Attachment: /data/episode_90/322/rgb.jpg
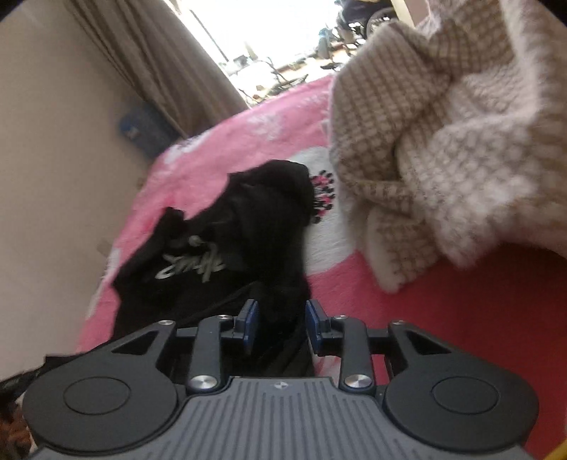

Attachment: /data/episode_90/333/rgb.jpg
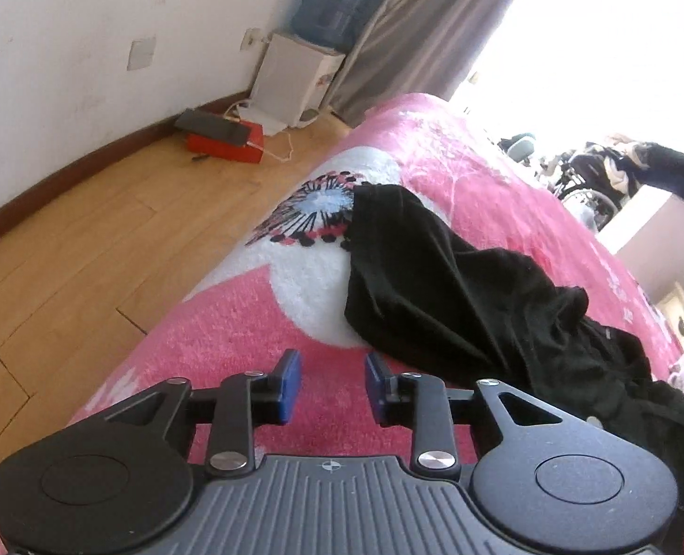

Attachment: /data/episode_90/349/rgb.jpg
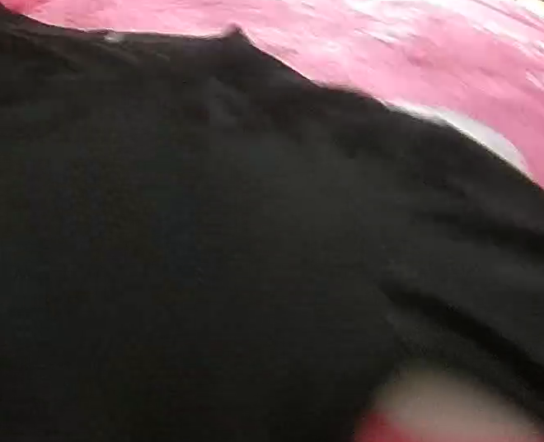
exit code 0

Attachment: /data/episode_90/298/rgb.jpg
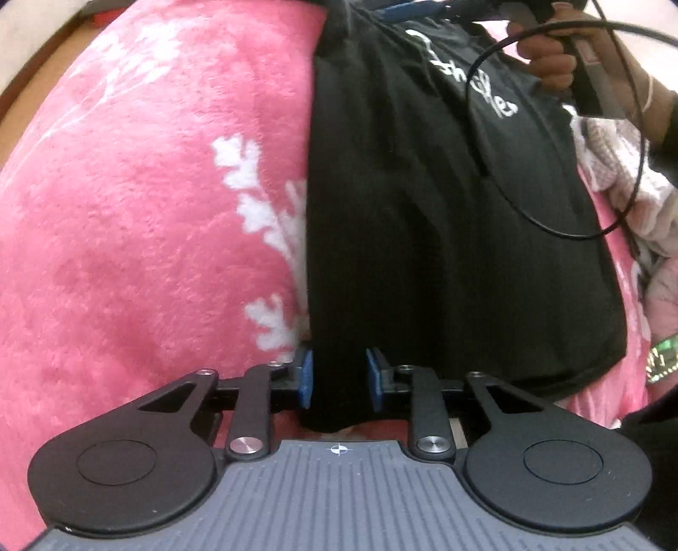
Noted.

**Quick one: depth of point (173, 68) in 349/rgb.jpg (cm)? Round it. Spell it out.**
Thirty-five centimetres

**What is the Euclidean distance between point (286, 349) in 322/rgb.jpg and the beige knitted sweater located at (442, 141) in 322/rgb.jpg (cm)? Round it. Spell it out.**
Twenty-one centimetres

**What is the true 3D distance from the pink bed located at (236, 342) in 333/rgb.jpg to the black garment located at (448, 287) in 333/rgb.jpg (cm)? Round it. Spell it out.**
Fourteen centimetres

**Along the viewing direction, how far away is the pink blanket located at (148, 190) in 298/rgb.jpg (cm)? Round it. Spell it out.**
Thirteen centimetres

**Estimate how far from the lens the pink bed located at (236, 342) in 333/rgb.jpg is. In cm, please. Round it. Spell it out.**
Seventeen centimetres

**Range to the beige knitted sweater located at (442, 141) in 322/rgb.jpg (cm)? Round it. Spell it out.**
Sixteen centimetres

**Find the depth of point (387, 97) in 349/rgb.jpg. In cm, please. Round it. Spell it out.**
Thirty-eight centimetres

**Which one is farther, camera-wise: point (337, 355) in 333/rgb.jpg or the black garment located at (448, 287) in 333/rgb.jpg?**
The black garment located at (448, 287) in 333/rgb.jpg

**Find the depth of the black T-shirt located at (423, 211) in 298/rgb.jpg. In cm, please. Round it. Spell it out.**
Nineteen centimetres

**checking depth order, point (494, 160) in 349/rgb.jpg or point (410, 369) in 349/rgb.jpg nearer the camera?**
Point (410, 369) in 349/rgb.jpg

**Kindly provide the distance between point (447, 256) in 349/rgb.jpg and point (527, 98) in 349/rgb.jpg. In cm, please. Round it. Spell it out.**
Twenty-four centimetres

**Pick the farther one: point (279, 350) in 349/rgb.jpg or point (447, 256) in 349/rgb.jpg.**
Point (447, 256) in 349/rgb.jpg

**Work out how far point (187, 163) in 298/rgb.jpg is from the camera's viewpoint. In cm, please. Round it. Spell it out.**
Fourteen centimetres

